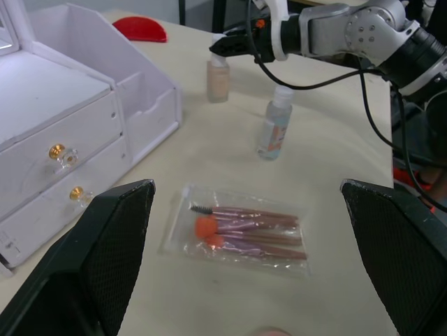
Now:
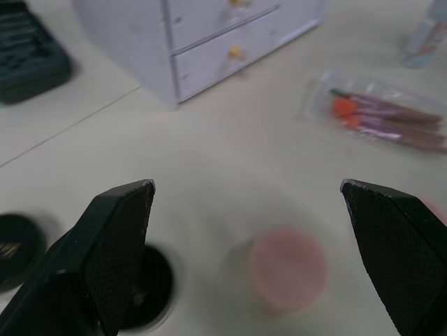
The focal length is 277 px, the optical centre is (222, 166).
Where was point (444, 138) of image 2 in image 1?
[300, 240]
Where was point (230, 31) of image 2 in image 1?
[65, 178]
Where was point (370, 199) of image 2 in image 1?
on the gripper
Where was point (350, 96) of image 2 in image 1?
[211, 211]
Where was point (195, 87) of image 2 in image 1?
[33, 244]
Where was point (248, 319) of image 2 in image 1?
out of view
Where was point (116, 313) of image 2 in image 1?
on the gripper
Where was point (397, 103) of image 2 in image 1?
[257, 207]
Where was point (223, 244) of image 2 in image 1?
out of view
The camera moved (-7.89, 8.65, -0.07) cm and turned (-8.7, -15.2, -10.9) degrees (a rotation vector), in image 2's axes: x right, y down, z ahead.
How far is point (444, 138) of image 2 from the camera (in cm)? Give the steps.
In image 1: (300, 240)
Lens distortion: small
With the camera's turn undone = (300, 240) rotated by (8.7, 15.2, 10.9) degrees = (370, 224)
Shift in y = 224 - 138 = 86 px
Pixels from centre = 224 - 166 = 58 px
Depth = (focal length * move down - pixels from centre * move ahead) / shift = (277 * 8.65 - 58 * (-0.07)) / 86 = (2396.05 - (-4.06)) / 86 = 2400.11 / 86 = 27.9 cm
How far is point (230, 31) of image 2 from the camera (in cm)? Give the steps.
In image 1: (65, 178)
Lens distortion: small
With the camera's turn undone = (65, 178) rotated by (8.7, 15.2, 10.9) degrees = (154, 116)
Shift in y = 116 - 31 = 85 px
Pixels from centre = 116 - 166 = -50 px
Depth = (focal length * move down - pixels from centre * move ahead) / shift = (277 * 8.65 - (-50) * (-0.07)) / 85 = (2396.05 - 3.5) / 85 = 2392.55 / 85 = 28.1 cm
